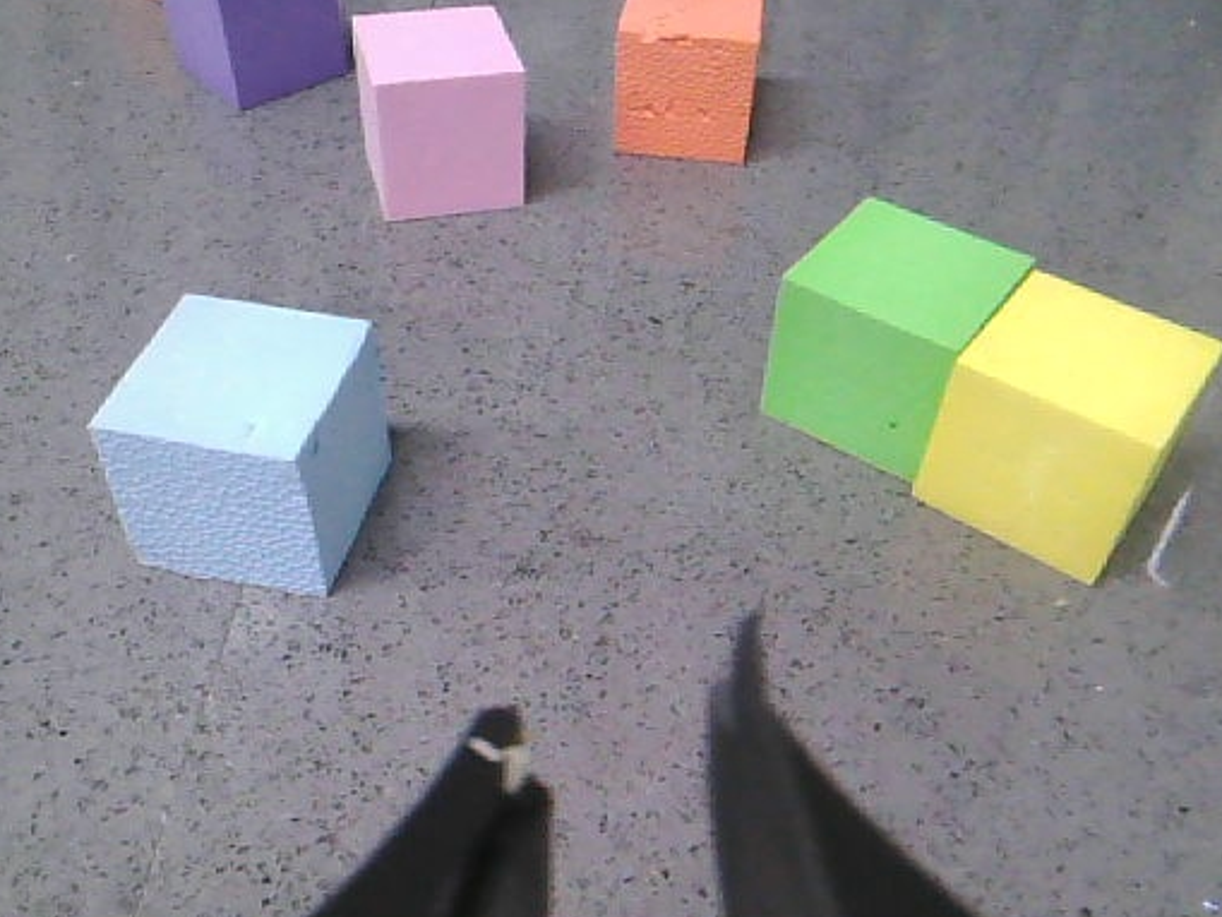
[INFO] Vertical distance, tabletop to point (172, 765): 0 mm
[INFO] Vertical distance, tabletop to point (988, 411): 47 mm
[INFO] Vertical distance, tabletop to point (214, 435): 59 mm
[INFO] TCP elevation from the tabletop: 178 mm
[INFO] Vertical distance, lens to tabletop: 282 mm
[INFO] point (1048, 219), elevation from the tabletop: 0 mm
